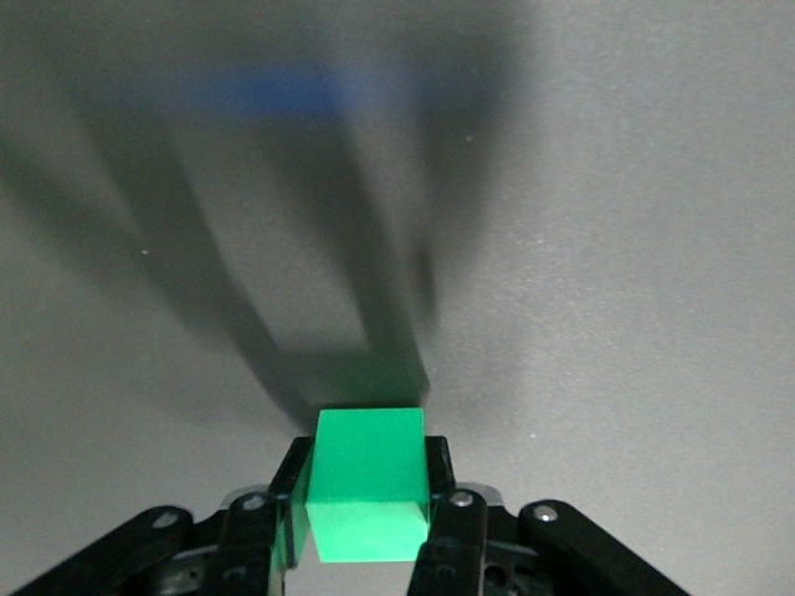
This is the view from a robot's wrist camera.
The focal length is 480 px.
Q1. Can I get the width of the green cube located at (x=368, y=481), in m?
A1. I'd estimate 0.033 m.

